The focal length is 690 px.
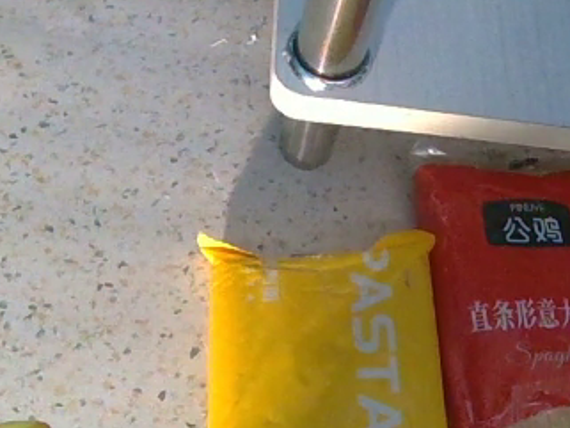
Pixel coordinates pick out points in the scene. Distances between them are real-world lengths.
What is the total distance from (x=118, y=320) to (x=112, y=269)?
0.067 ft

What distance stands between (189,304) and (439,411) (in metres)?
0.10

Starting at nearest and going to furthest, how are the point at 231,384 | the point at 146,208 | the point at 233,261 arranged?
the point at 231,384 < the point at 233,261 < the point at 146,208

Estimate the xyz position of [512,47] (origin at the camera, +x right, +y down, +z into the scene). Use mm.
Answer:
(90, -66, 264)

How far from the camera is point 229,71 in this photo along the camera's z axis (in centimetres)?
32.0

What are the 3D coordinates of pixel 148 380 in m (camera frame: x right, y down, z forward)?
(-0.048, 0.060, 0.258)

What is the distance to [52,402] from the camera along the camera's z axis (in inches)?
9.90

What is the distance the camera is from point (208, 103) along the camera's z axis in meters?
0.31

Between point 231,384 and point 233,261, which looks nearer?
point 231,384

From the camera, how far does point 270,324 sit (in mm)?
248

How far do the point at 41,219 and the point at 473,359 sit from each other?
0.564 ft

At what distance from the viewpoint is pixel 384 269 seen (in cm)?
25.8

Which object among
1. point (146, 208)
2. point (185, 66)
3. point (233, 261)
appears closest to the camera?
point (233, 261)

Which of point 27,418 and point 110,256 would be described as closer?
point 27,418

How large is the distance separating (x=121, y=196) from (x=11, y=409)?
0.09 metres

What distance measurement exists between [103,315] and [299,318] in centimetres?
7.3

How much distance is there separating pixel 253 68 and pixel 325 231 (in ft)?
0.28

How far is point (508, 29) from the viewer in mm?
268

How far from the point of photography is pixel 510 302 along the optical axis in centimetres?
25.5

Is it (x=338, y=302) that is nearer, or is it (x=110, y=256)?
(x=338, y=302)

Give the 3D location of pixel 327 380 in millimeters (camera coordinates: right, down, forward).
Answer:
(15, 57, 237)

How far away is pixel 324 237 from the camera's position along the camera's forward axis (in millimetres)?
290

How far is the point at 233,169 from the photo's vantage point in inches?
11.76
